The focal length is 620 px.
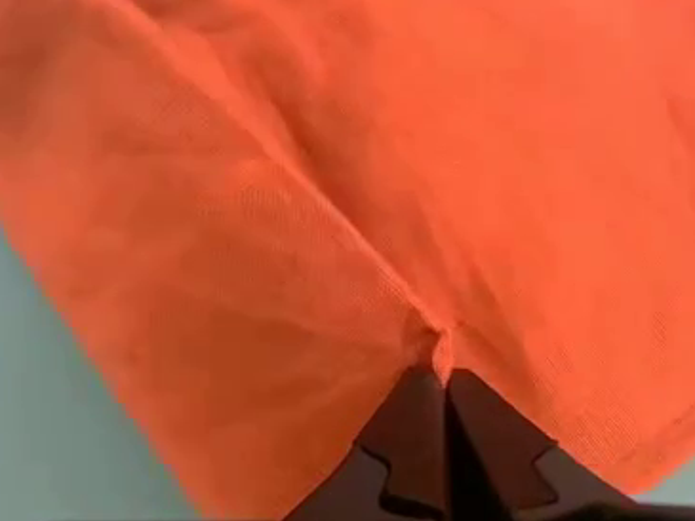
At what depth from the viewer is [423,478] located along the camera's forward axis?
6.6 cm

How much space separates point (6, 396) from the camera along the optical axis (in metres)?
0.12

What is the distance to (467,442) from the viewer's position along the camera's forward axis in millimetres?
74

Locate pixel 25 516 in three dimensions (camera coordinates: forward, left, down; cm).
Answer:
(11.8, 6.2, 4.9)

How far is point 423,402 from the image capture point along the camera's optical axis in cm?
8.7

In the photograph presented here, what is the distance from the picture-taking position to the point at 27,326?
124 mm

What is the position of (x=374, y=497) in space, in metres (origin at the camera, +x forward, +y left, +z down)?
(0.061, -0.003, 0.024)

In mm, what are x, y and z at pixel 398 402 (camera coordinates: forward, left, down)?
(87, -7, 20)

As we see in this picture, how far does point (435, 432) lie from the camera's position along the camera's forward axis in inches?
3.07

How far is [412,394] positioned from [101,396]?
0.07 meters

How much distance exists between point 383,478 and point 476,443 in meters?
0.01

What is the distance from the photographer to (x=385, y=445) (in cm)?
7.3

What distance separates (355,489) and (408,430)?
1.6cm

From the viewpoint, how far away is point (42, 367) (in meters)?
0.12

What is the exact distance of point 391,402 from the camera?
8.7 centimetres
